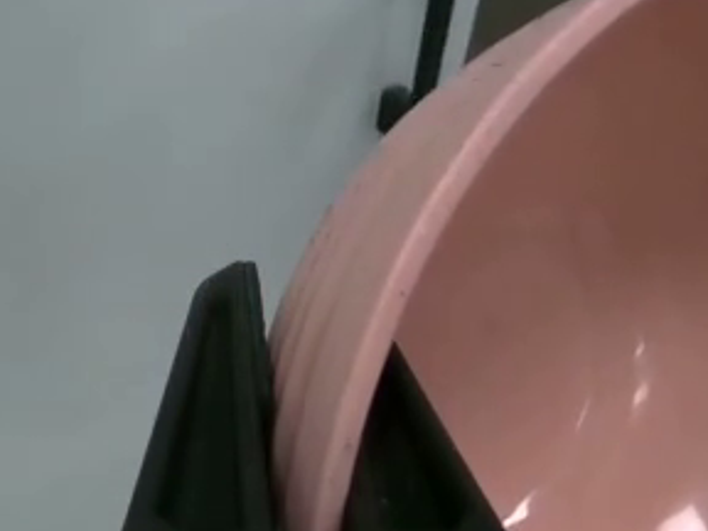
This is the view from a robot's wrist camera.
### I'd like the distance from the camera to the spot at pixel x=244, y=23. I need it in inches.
About 11.8 inches

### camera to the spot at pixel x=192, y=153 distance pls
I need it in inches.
About 12.7 inches

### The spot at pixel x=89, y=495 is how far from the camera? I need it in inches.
About 16.7 inches

